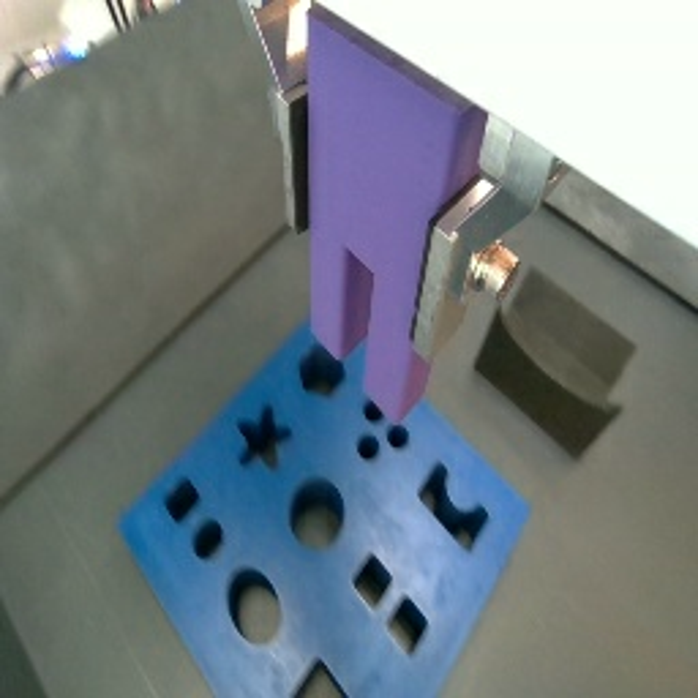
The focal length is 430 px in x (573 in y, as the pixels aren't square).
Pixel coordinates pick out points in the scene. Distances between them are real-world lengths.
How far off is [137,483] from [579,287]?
504 mm

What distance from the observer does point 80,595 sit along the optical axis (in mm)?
345

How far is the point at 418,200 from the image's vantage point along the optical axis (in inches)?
4.83

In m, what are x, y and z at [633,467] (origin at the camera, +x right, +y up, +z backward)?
(0.283, -0.084, -0.408)

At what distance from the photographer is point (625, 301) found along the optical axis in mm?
496

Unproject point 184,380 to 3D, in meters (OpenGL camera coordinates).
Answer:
(-0.159, -0.022, -0.433)

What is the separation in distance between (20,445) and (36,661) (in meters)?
0.135

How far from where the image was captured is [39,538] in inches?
14.29

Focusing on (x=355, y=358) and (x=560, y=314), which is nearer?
(x=355, y=358)

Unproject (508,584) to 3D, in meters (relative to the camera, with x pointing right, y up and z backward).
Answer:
(0.142, -0.148, -0.359)

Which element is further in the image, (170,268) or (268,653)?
(170,268)

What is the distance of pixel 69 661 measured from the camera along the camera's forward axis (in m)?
0.326

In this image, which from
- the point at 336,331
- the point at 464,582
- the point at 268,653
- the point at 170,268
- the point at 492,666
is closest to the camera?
the point at 336,331

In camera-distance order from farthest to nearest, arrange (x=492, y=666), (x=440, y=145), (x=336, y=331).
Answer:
(x=492, y=666) > (x=336, y=331) > (x=440, y=145)

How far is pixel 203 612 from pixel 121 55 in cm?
38.8

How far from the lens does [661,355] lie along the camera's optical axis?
1.524ft

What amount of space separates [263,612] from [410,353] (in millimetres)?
262

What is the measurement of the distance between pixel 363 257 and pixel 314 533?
0.261 meters

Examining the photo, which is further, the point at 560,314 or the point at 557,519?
the point at 560,314

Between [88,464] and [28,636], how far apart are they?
108mm

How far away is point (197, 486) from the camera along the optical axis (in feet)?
1.104

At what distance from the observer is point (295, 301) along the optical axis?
0.481 m

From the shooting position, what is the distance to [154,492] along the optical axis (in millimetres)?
333
